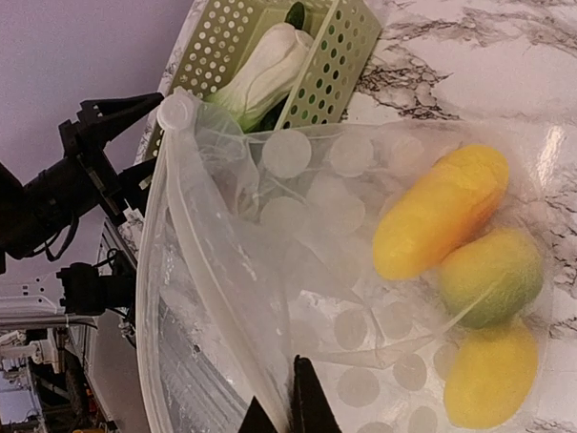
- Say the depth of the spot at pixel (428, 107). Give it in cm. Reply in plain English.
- The spot at pixel (428, 107) appears at a camera distance of 25.5 cm.
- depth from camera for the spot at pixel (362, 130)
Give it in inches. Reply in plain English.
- The camera is separated from the spot at pixel (362, 130) by 11.4 in.
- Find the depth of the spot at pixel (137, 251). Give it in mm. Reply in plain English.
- Looking through the camera, the spot at pixel (137, 251) is about 571 mm away.
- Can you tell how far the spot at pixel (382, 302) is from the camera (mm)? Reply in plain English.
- Measured from the camera, the spot at pixel (382, 302) is 252 mm away.
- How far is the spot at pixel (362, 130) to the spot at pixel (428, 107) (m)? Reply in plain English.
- As the crow flies, the spot at pixel (362, 130) to the spot at pixel (428, 107) is 0.065 m.
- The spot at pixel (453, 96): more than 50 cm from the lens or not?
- No.
